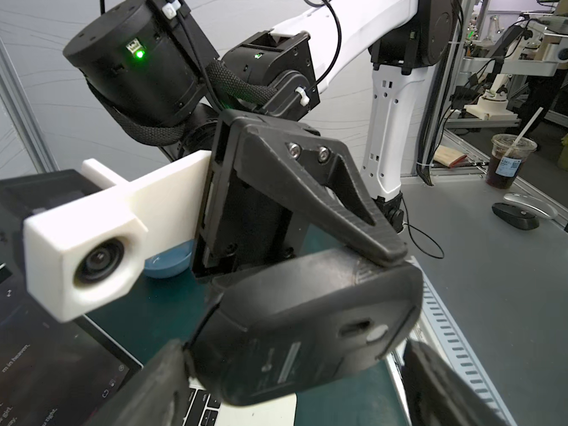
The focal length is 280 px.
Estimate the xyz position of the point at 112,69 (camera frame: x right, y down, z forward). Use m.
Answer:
(-0.101, -0.080, 0.170)

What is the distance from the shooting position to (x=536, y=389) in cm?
37.4

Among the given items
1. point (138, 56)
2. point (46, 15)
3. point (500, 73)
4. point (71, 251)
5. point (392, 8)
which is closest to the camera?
point (71, 251)

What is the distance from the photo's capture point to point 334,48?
0.252 metres

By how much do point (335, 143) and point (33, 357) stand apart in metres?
0.379

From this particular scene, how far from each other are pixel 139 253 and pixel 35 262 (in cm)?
3.2

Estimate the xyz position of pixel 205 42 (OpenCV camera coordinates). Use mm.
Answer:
(-51, -105, 184)

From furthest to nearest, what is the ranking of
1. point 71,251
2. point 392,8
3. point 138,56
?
point 392,8 → point 138,56 → point 71,251

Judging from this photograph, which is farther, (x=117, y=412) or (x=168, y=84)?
(x=168, y=84)

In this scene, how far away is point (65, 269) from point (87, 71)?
131mm

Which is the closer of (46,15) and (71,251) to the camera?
(71,251)

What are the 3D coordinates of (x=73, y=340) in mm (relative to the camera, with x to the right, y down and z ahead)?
(-246, 139, 355)

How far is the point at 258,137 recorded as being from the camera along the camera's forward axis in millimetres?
121

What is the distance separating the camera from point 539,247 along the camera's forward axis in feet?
1.919

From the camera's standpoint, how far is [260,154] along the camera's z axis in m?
0.122

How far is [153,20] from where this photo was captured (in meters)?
0.169

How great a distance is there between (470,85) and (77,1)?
940 mm

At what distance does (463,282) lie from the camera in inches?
20.37

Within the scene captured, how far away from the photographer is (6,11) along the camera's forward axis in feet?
2.035

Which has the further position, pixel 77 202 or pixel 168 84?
pixel 168 84

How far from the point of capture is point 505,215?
0.665 meters

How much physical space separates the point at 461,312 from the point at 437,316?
0.044 metres

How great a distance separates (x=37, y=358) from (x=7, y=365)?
2.5 cm
